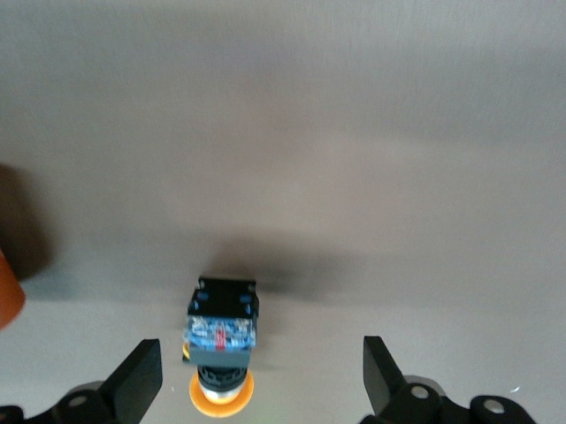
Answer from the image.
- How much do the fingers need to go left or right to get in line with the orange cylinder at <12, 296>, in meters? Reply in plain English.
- The left/right displacement of the orange cylinder at <12, 296> relative to the tool tip is 0.126 meters left.
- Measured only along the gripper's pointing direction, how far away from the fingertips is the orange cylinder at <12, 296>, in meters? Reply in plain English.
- The remaining forward travel before the fingers are even with the orange cylinder at <12, 296> is 0.007 meters.
